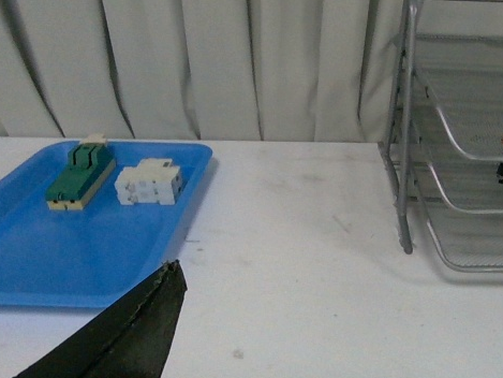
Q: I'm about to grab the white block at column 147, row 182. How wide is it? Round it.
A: 3 inches
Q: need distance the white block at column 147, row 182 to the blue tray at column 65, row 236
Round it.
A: 5 inches
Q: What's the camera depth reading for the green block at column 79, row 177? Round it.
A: 23 inches
